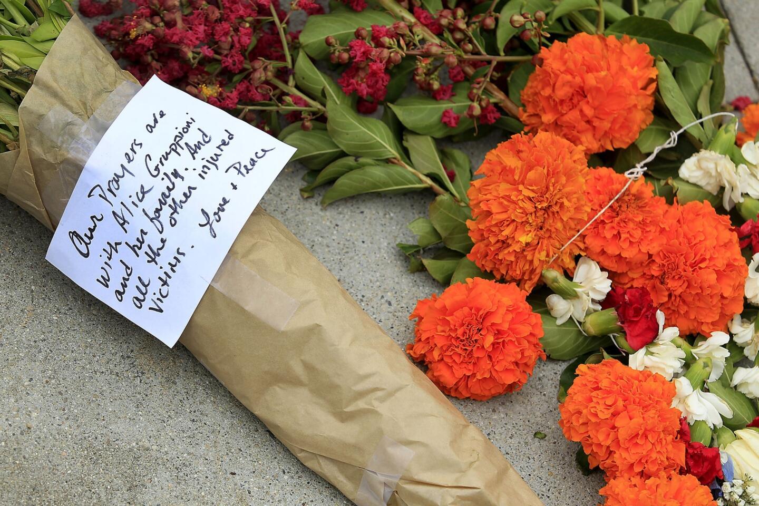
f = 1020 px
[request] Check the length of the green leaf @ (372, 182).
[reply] Approximately 6.3cm
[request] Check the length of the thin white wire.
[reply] Approximately 15.5cm
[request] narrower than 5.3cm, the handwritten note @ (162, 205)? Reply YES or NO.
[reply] NO
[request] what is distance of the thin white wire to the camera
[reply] Approximately 67.9cm
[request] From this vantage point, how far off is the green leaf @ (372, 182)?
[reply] Approximately 69.4cm
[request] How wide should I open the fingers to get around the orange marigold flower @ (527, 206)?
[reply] Approximately 7.3cm
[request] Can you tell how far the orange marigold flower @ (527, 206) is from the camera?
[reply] Approximately 61.0cm
